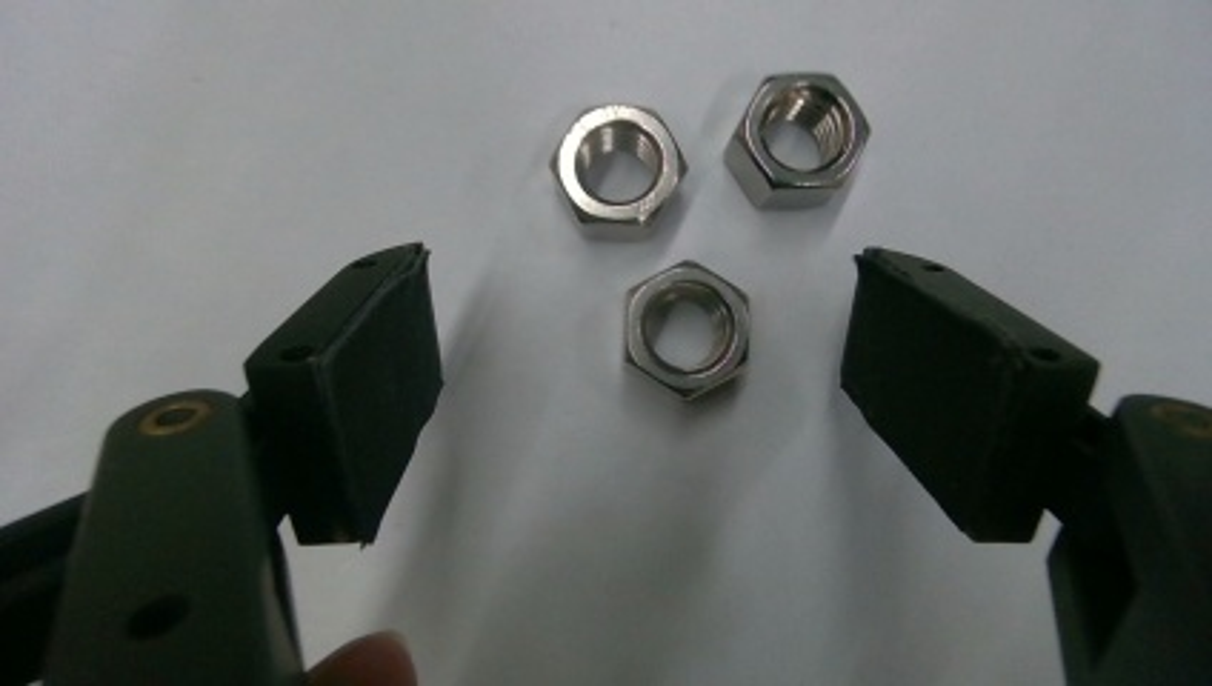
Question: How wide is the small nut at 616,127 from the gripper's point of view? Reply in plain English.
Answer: 2.0 centimeters

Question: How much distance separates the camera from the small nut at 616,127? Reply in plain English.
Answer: About 10.7 centimeters from the camera.

